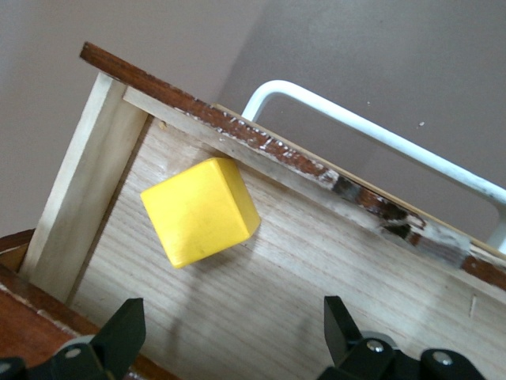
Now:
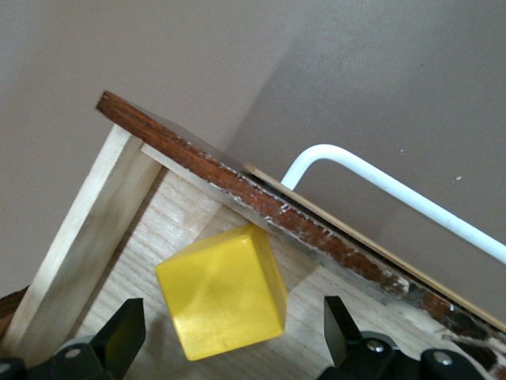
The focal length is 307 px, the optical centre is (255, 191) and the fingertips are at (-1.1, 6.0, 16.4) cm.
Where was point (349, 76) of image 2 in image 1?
[316, 38]
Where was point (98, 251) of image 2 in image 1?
[95, 194]
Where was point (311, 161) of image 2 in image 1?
[266, 95]
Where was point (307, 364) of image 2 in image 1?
[282, 282]
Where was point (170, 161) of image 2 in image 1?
[143, 95]
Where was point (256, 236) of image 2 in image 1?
[225, 164]
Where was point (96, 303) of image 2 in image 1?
[98, 246]
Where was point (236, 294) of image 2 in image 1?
[207, 207]
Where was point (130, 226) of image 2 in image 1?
[122, 175]
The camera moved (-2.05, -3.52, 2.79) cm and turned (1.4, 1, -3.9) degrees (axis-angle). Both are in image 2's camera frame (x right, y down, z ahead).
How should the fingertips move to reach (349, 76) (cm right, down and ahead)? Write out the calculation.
In image 1: (316, 38)
Lens distortion: small
Corrected for the turn = (316, 38) rotated by (-1.4, -1, 3.9) degrees = (320, 52)
Disparity in x = 320 - 349 = -29 px
Pixels from centre = 320 - 255 = 65 px
Depth = (focal length × move right - pixels from centre × move ahead) / disparity = (307 × (-2.05) - 65 × 2.79) / (-29) = (-629.35 - 181.35) / (-29) = -810.7 / (-29) = 28.0 cm
Right of the camera ≈ 8.7 cm
Down from the camera ≈ -10.5 cm
Offset = (right, down, depth) - fingertips = (8.7, -10.5, 28.0) - (-1.1, 6.0, 16.4) = (9.8, -16.5, 11.6) cm
Between the fingers? no
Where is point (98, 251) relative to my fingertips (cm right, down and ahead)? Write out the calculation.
In image 1: (95, 194)
Lens distortion: small
Corrected for the turn = (95, 194) rotated by (-1.4, -1, 3.9) degrees = (88, 190)
Disparity in y = 190 - 251 = -61 px
Pixels from centre = 190 - 191 = -1 px
Depth = (focal length × move down - pixels from centre × move ahead) / disparity = (307 × (-3.52) - (-1) × 2.79) / (-61) = (-1080.64 - (-2.79)) / (-61) = -1077.85 / (-61) = 17.7 cm
Right of the camera = (x - centre x) × depth / focal length = (98 - 255) × 17.7 / 307 = -9.1 cm
Down from the camera = (y - centre y) × depth / focal length = (251 - 191) × 17.7 / 307 = 3.5 cm
Offset = (right, down, depth) - fingertips = (-9.1, 3.5, 17.7) - (-1.1, 6.0, 16.4) = (-8.0, -2.5, 1.3) cm
Between the fingers? no
